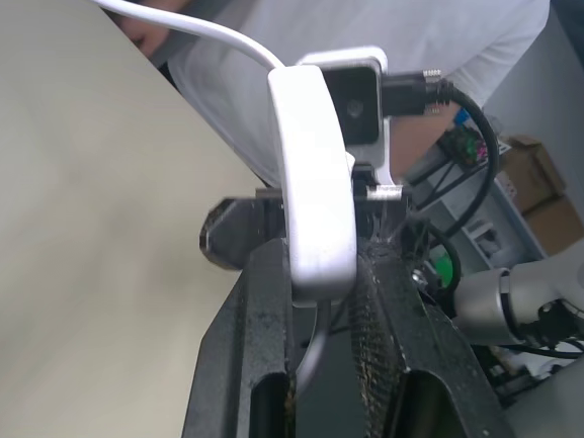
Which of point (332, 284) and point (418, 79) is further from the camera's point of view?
point (418, 79)

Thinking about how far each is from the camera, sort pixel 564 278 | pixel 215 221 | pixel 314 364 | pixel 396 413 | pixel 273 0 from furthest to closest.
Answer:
1. pixel 273 0
2. pixel 564 278
3. pixel 215 221
4. pixel 314 364
5. pixel 396 413

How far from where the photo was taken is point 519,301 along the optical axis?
32.6cm

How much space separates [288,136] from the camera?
9.1cm

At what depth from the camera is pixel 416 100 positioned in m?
0.191

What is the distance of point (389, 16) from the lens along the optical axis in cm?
62.1

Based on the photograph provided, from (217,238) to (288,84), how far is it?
72 millimetres

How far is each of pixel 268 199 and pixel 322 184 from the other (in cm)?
9.2

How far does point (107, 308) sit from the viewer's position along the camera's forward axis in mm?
268

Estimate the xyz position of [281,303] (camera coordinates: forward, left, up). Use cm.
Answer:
(7.2, 0.2, -1.5)

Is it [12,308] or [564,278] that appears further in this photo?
[564,278]

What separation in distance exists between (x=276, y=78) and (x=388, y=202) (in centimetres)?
10.0

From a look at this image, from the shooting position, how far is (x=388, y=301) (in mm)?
70

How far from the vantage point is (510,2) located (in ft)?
2.025

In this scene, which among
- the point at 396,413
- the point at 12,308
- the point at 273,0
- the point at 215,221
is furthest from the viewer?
the point at 273,0

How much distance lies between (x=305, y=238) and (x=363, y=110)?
0.433 feet

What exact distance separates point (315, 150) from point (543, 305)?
306 mm

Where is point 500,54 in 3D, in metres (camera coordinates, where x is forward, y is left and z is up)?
(0.654, -0.342, 0.272)

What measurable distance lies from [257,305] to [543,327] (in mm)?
322

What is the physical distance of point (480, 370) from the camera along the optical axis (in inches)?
2.48

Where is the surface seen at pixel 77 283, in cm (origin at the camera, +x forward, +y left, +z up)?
(25.7, 14.1, -4.3)

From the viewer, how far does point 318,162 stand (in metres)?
0.089

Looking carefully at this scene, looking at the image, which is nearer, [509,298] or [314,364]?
[314,364]
